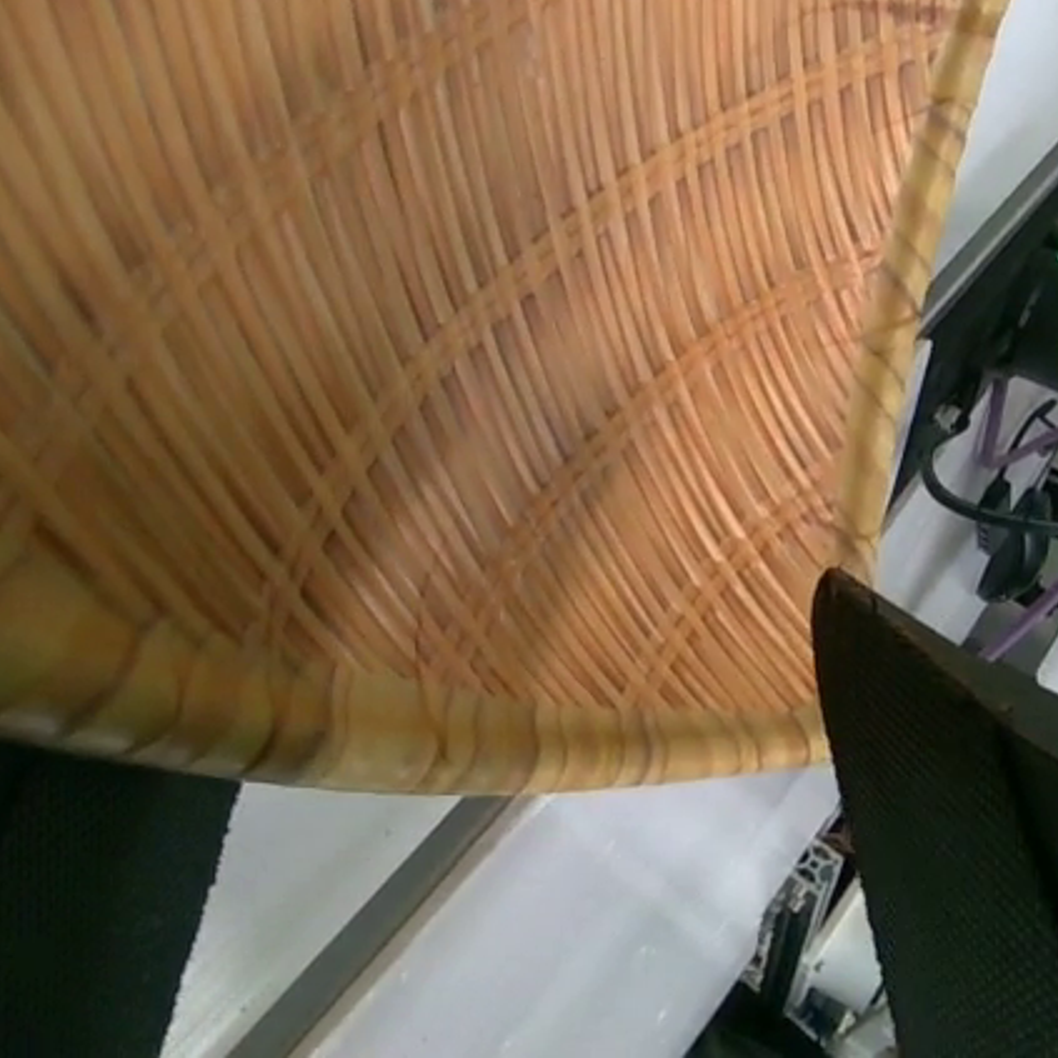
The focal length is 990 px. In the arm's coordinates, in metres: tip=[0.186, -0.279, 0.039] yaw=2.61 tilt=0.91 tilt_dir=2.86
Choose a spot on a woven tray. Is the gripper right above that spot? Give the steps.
Woven tray: pixel (351, 288)
Where the gripper would land: (405, 498)
Gap right in the picture ≈ -0.006 m
Gap up in the picture ≈ 0.043 m
Picture right, in the arm's axes = (cos(yaw), sin(yaw)) = (cos(2.61), sin(2.61)) = (-0.862, 0.507)
Picture up, in the arm's axes = (-sin(yaw), cos(yaw)) = (-0.507, -0.862)
Move = gap right × picture right + gap up × picture up = -0.006 × (-0.862, 0.507) + 0.043 × (-0.507, -0.862) = (-0.017, -0.040) m
Target = tip + move = (0.186, -0.279) + (-0.017, -0.040) = (0.169, -0.319) m
Distance to move = √((-0.017)² + (-0.040)²) = 0.043 m
Lined up (within 0.02 m)? 0.043 ≥ 0.02, so no
